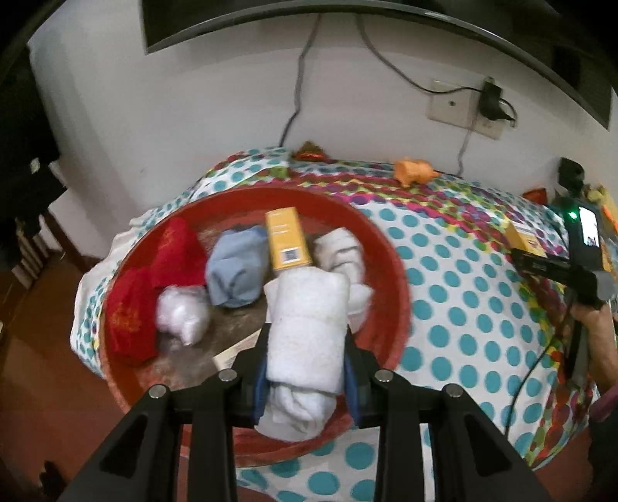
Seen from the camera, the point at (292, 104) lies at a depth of 14.8 inches.
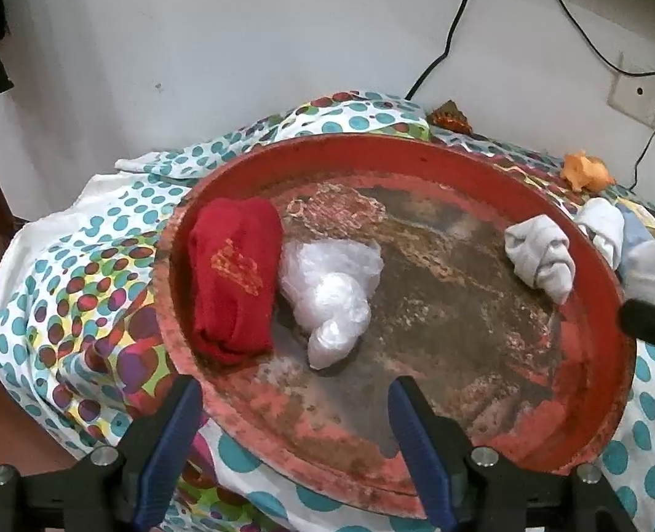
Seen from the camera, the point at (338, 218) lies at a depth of 11.9 inches.
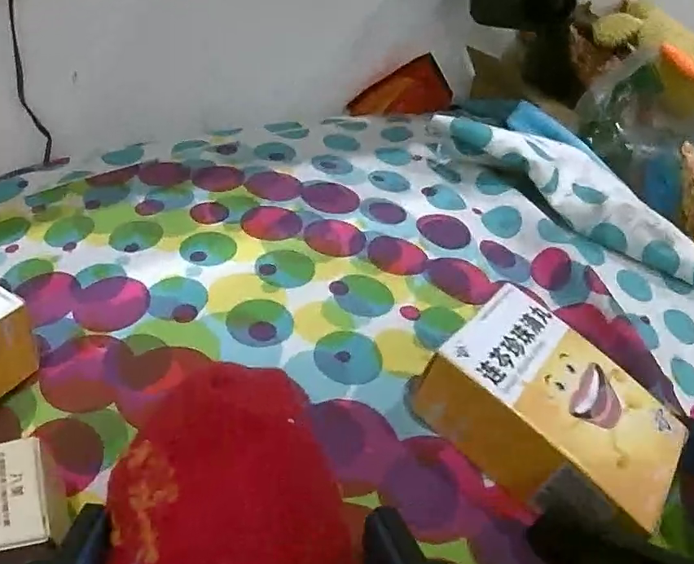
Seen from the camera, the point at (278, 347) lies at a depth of 6.7 inches.
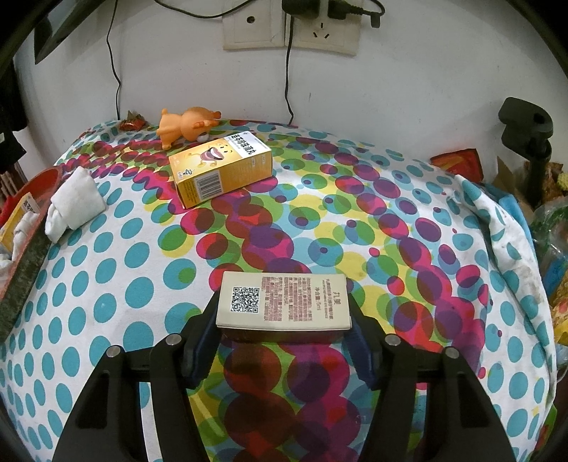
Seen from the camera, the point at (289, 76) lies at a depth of 8.5 inches.
